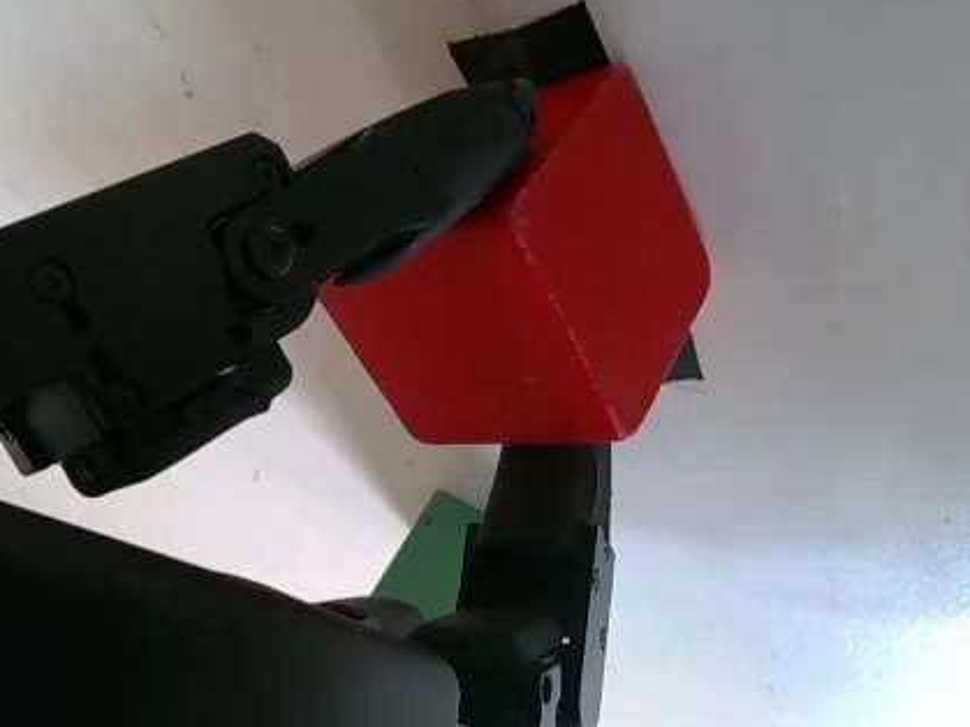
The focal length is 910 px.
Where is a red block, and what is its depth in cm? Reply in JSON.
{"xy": [535, 327], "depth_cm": 13.9}
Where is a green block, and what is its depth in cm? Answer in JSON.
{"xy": [422, 577], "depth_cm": 26.8}
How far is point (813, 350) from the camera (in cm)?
17.5
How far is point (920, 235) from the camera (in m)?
0.148
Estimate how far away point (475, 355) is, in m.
0.150
